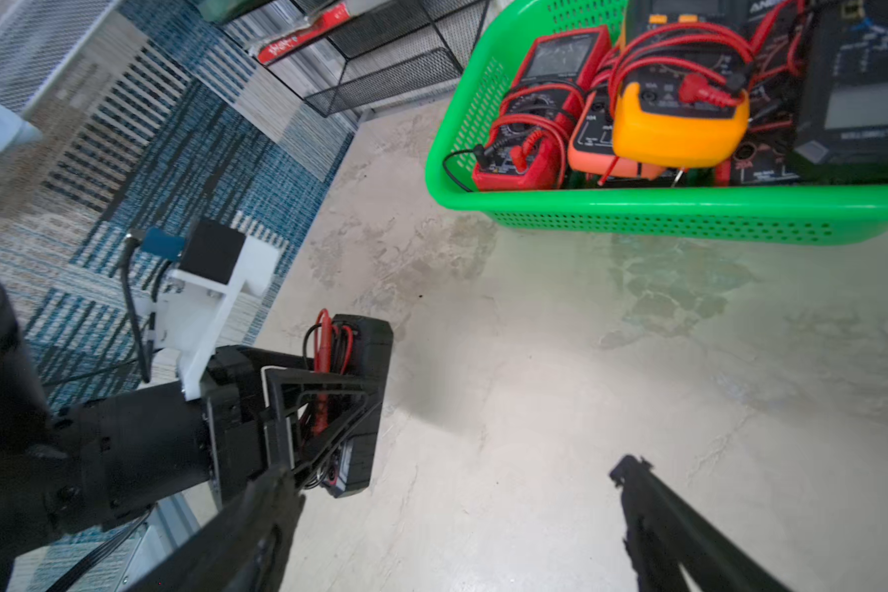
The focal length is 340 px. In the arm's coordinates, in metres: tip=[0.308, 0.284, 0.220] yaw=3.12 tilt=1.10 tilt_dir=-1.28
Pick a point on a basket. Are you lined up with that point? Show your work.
Basket: pixel (656, 224)
Going straight down, the gripper lands at: (602, 507)
Offset right in the picture: about 0.087 m
Offset up in the picture: about 0.179 m
Picture right, in the arm's axes = (cos(yaw), sin(yaw)) = (cos(3.12), sin(3.12)) = (-1.000, 0.022)
Picture up, in the arm's axes = (-sin(yaw), cos(yaw)) = (-0.022, -1.000)
Move = offset right * picture right + offset up * picture up = 0.087 * (-1.000, 0.022) + 0.179 * (-0.022, -1.000) = (-0.091, -0.177) m
Target = tip + move = (0.308, 0.284) + (-0.091, -0.177) = (0.217, 0.107) m
Length of the move = sqrt((-0.091)^2 + (-0.177)^2) = 0.199 m
Lined up (within 0.02 m)? 0.199 >= 0.02, so no
